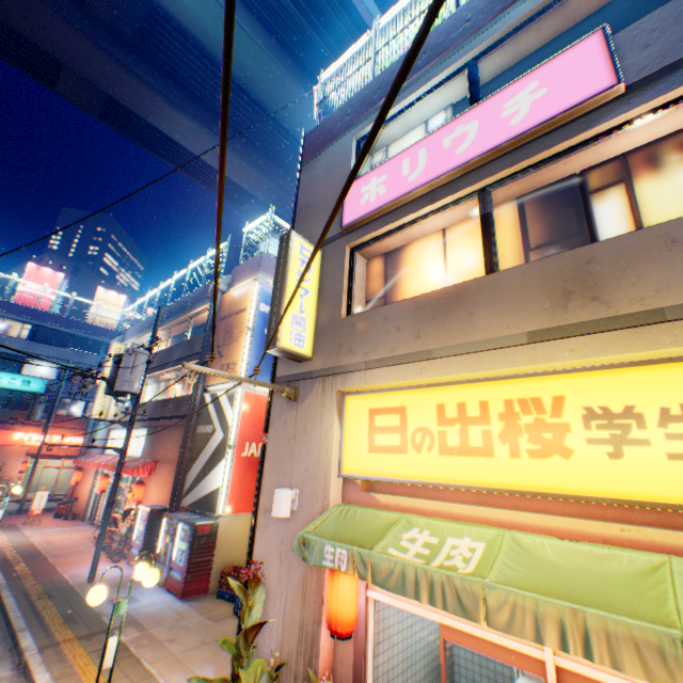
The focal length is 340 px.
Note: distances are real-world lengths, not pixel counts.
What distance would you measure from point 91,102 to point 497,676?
33.6 meters

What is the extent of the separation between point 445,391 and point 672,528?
2.54m

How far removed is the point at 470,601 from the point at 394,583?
831mm

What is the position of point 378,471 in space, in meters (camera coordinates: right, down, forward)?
(0.56, 1.96, 5.17)

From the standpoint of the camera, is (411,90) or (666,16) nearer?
(666,16)

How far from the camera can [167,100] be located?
818 inches

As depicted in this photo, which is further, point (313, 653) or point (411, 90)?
point (411, 90)

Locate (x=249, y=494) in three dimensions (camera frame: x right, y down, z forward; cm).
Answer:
(-336, 558, 1245)

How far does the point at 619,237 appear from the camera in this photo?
3.84 metres

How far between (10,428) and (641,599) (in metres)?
40.2

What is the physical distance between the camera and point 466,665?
642cm

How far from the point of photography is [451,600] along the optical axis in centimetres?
326

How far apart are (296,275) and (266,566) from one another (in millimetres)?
5308

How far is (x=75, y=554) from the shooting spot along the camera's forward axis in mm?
13953

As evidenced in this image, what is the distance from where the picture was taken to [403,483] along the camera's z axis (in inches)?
208

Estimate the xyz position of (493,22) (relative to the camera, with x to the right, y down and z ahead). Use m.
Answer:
(2.72, -5.70, 6.11)

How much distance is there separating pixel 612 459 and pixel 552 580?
131 centimetres

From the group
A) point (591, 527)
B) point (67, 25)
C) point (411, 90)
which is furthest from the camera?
point (67, 25)

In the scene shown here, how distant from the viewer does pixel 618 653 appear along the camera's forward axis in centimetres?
246

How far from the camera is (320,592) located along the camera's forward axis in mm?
5074

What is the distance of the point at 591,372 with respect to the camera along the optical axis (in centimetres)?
375

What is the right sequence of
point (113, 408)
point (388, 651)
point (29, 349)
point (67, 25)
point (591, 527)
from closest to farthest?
point (591, 527), point (388, 651), point (67, 25), point (113, 408), point (29, 349)

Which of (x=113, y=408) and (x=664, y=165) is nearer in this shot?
(x=664, y=165)
